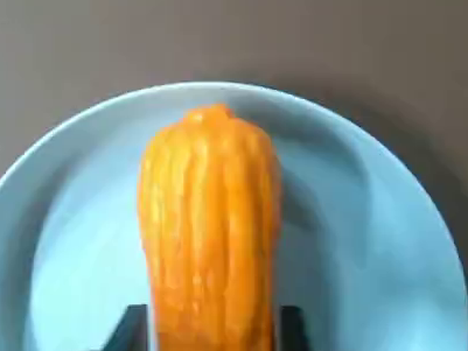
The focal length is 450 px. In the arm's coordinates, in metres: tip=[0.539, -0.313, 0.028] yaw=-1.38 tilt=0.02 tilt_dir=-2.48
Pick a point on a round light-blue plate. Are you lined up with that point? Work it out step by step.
Round light-blue plate: at (378, 271)
Going straight down, the gripper lands at: (216, 324)
Gap right in the picture ≈ 0.061 m
Gap up in the picture ≈ 0.012 m
Picture right, in the arm's axes = (cos(yaw), sin(yaw)) = (cos(-1.38), sin(-1.38)) = (0.190, -0.982)
Picture up, in the arm's axes = (-sin(yaw), cos(yaw)) = (0.982, 0.190)
Move = gap right × picture right + gap up × picture up = 0.061 × (0.190, -0.982) + 0.012 × (0.982, 0.190) = (0.023, -0.058) m
Target = tip + move = (0.539, -0.313) + (0.023, -0.058) = (0.562, -0.371) m
Length of the move = √(0.023² + (-0.058)²) = 0.062 m
Lined up (within 0.02 m)? 0.062 ≥ 0.02, so no
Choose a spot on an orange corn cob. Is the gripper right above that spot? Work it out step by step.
Orange corn cob: at (211, 234)
Going straight down, the gripper lands at: (216, 324)
Gap right in the picture ≈ 0.002 m
Gap up in the picture ≈ 0.040 m
Picture right, in the arm's axes = (cos(yaw), sin(yaw)) = (cos(-1.38), sin(-1.38)) = (0.190, -0.982)
Picture up, in the arm's axes = (-sin(yaw), cos(yaw)) = (0.982, 0.190)
Move = gap right × picture right + gap up × picture up = 0.002 × (0.190, -0.982) + 0.040 × (0.982, 0.190) = (0.040, 0.006) m
Target = tip + move = (0.539, -0.313) + (0.040, 0.006) = (0.579, -0.307) m
Length of the move = √(0.040² + 0.006²) = 0.040 m
Lined up (within 0.02 m)? 0.040 ≥ 0.02, so no
